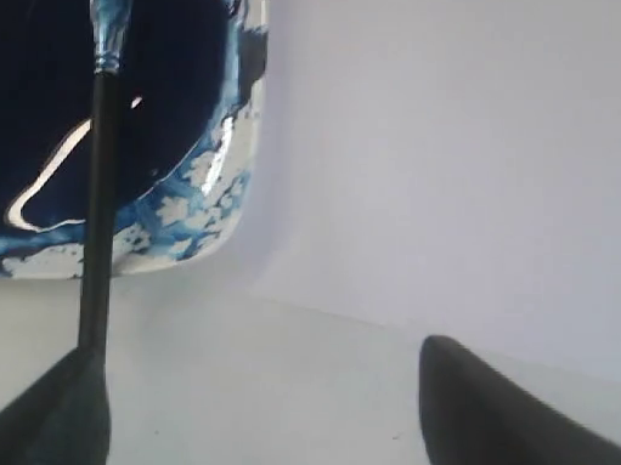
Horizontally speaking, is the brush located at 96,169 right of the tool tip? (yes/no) no
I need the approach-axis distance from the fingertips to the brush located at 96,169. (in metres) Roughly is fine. 0.17m
